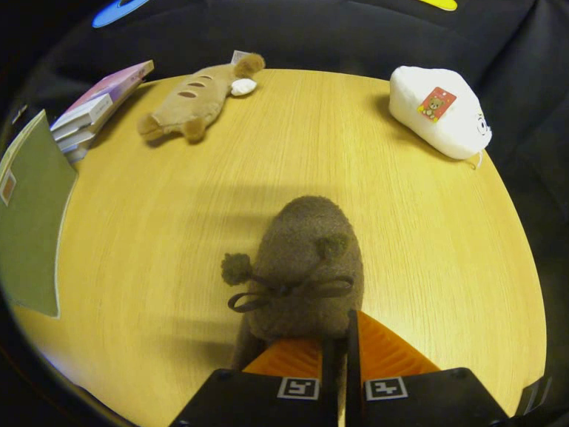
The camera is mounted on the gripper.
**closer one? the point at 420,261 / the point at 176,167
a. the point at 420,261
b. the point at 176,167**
a

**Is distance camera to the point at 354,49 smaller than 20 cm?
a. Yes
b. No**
b

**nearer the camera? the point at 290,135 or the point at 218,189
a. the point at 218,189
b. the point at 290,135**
a

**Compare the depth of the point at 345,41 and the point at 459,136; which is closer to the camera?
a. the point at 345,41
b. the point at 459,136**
b

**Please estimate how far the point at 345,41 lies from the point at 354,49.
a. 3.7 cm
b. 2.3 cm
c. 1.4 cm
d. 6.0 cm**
a

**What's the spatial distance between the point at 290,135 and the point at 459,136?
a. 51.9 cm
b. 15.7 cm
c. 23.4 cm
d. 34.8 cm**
c

